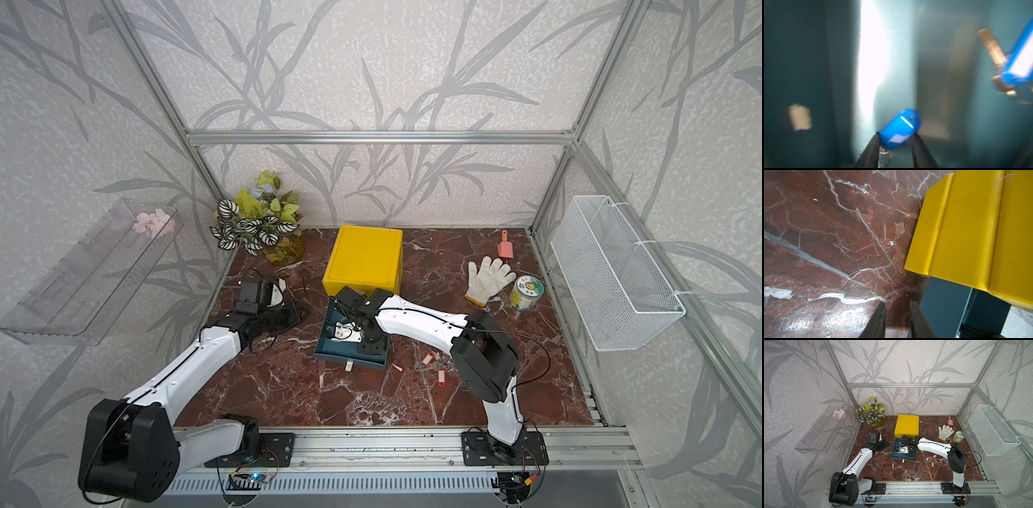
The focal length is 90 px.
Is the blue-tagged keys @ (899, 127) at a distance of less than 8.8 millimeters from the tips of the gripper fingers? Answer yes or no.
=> no
